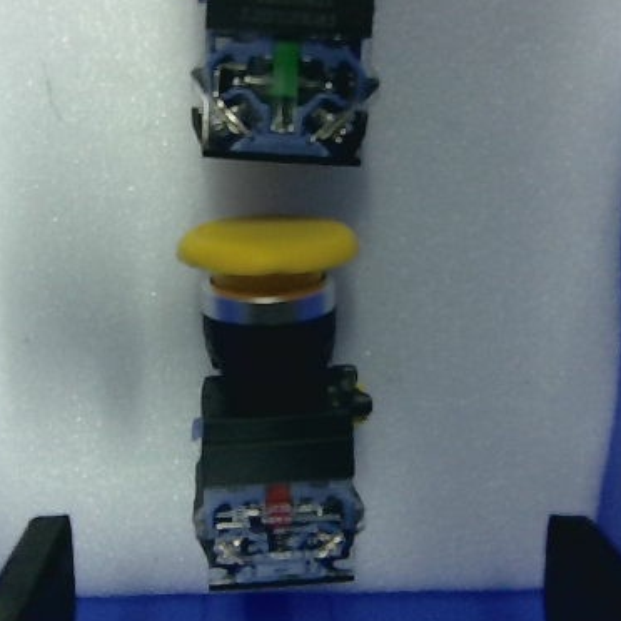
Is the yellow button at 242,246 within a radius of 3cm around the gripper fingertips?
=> No.
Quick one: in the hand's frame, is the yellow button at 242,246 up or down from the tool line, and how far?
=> 5.8cm up.
